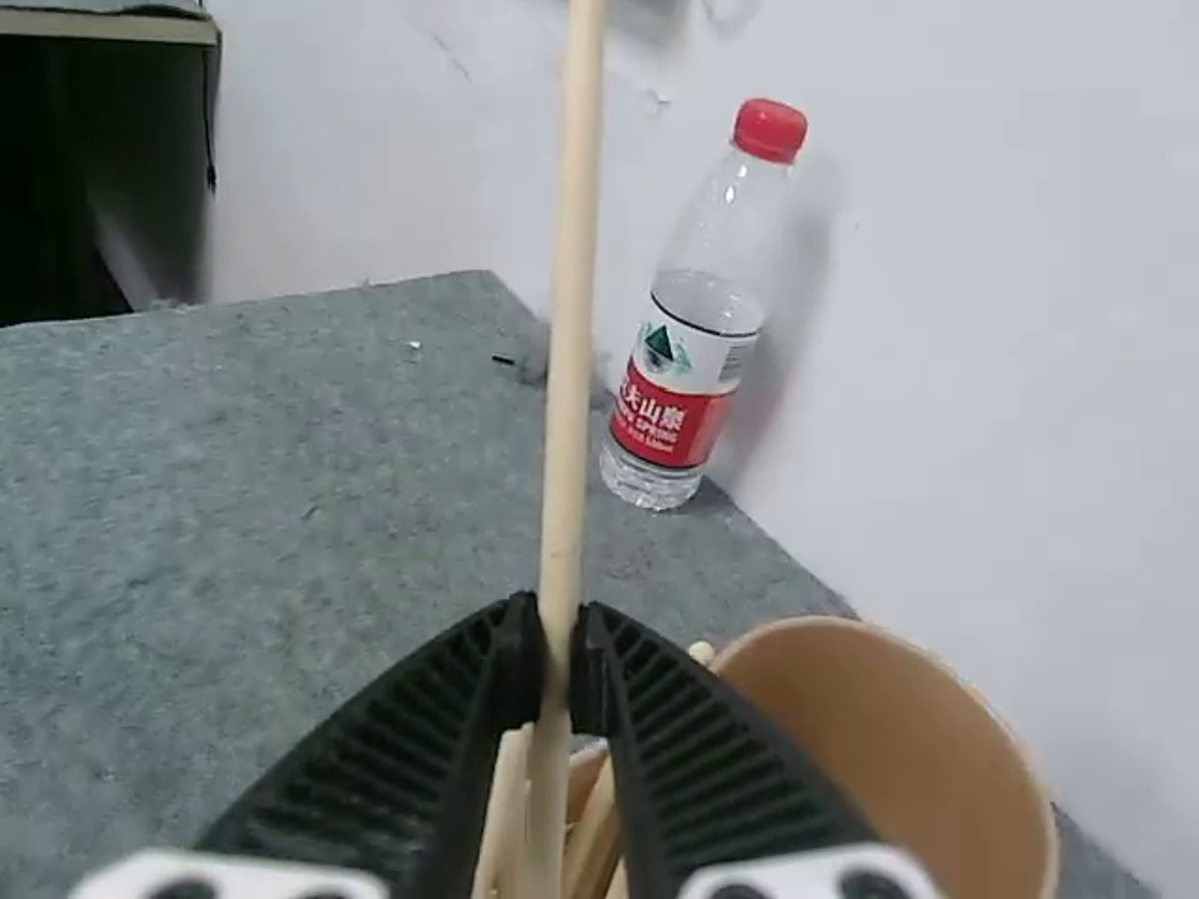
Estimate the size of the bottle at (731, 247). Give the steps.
Actual size ≈ 22.0 cm
Edge pixels: (628, 499), (788, 108)
Size in the image = √((788 - 628)² + (499 - 108)²) = 422 px
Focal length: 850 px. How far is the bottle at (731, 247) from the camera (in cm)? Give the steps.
Depth = focal length × actual size / size in the image = 850 × 22.0 / 422 = 44.3 cm
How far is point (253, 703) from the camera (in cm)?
35.3
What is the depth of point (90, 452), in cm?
43.4
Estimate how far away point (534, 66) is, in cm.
55.1
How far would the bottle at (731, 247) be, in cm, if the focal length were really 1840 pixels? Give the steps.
Depth = focal length × actual size / size in the image = 1840 × 22.0 / 422 = 95.9 cm
